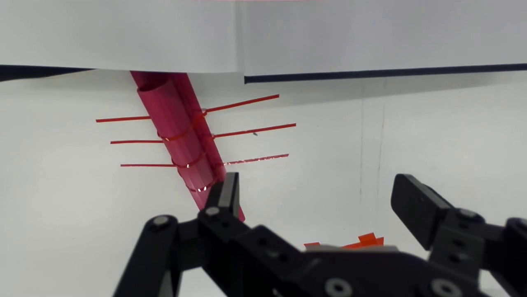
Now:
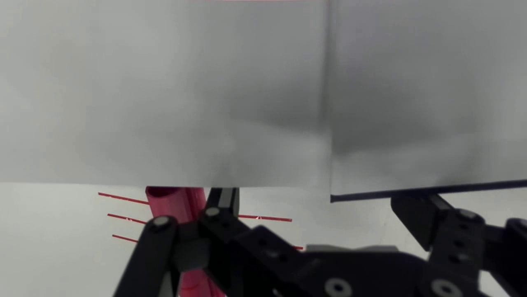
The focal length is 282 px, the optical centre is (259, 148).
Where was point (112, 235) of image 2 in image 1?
[120, 166]
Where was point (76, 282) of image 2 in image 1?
[101, 230]
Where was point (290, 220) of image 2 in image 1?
[277, 96]
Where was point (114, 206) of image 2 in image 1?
[115, 132]
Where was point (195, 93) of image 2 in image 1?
out of view
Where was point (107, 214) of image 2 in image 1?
[110, 143]
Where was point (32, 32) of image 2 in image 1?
out of view
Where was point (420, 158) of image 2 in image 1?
out of view
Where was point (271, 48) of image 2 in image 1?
out of view
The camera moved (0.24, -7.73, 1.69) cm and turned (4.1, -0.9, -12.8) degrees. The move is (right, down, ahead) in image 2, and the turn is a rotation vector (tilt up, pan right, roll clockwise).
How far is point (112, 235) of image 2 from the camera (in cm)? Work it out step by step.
Match in image 1: (120, 166)
Lens distortion: small
Without the rotation = (120, 166) rotated by (-4.1, 0.9, 12.8) degrees = (122, 155)
Disparity in y = 155 - 235 = -80 px
Pixels from centre = 155 - 148 = 7 px
Depth = (focal length * move down - pixels from centre * move ahead) / disparity = (282 * (-7.73) - 7 * 1.69) / (-80) = (-2179.86 - 11.83) / (-80) = -2191.69 / (-80) = 27.4 cm
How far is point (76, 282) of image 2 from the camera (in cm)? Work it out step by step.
Match in image 1: (101, 230)
Lens distortion: small
Without the rotation = (101, 230) rotated by (-4.1, 0.9, 12.8) degrees = (87, 214)
Disparity in y = 214 - 282 = -68 px
Pixels from centre = 214 - 148 = 66 px
Depth = (focal length * move down - pixels from centre * move ahead) / disparity = (282 * (-7.73) - 66 * 1.69) / (-68) = (-2179.86 - 111.54) / (-68) = -2291.4 / (-68) = 33.7 cm
